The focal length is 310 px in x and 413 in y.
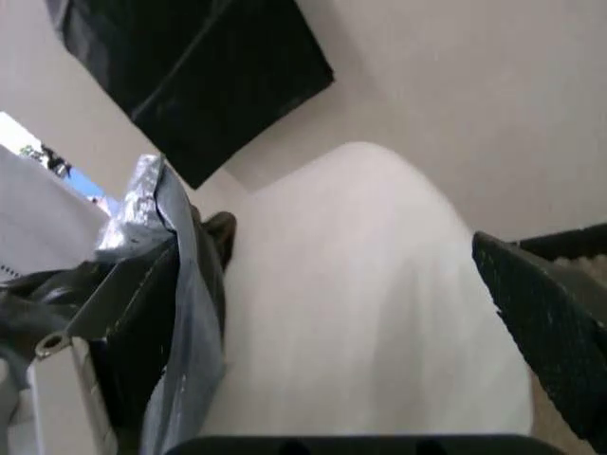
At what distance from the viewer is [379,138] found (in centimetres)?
42.4

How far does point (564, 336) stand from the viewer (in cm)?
7.6

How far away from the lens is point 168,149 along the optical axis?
1.597 ft

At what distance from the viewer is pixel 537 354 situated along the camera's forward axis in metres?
0.087

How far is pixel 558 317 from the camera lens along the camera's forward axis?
0.078m
